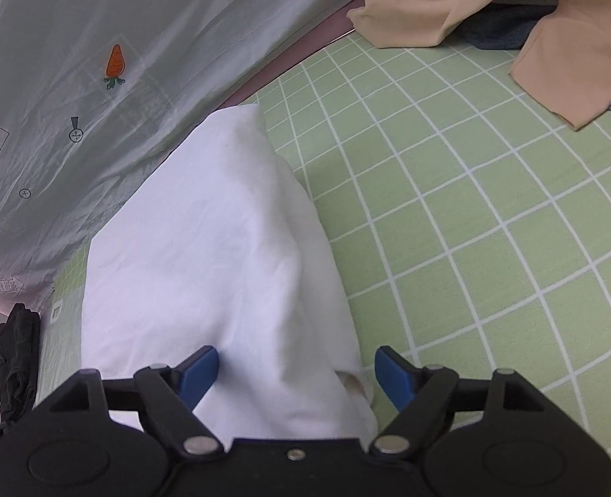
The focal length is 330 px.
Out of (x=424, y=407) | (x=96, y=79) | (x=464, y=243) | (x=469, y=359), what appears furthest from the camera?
(x=96, y=79)

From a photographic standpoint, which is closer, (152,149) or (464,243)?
(464,243)

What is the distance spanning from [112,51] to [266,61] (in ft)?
0.746

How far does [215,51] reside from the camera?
391 mm

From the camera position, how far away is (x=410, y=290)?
180 mm

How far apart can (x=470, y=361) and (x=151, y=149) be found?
51.8cm

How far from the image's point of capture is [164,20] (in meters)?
0.335

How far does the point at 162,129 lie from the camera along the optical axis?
0.458m

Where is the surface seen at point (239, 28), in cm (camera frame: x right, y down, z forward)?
(-8.8, -30.7, 37.1)

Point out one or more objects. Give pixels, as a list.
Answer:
- black cloth (17, 352)

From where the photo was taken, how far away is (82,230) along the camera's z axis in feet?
1.912

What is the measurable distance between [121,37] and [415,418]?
0.512m

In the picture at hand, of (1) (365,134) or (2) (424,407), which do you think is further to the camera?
(1) (365,134)

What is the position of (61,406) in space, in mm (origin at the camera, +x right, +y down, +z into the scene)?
(-63, 39, 59)

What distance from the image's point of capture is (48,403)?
0.057 meters

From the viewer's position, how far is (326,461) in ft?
0.164

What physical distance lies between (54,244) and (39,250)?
5.8cm

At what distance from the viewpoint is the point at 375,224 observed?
216 mm
